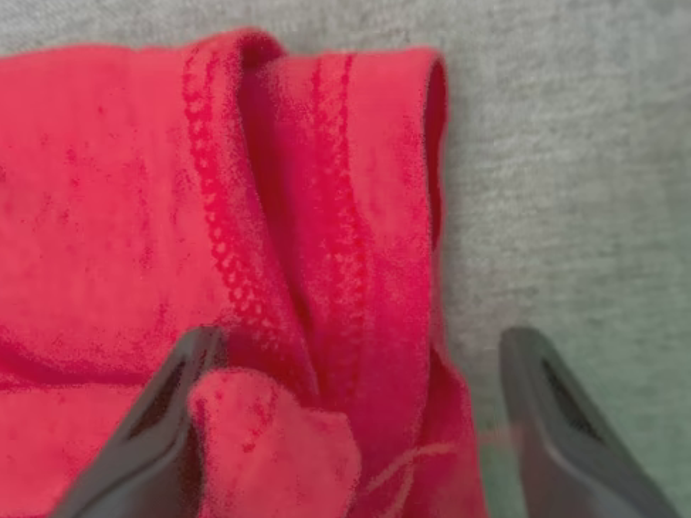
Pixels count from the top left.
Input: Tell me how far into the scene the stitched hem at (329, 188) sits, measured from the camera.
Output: 10.4 cm
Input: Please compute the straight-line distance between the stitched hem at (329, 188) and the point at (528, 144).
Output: 3.1 cm
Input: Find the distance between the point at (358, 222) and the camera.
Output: 10.3 cm
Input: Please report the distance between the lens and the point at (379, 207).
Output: 10.2 cm
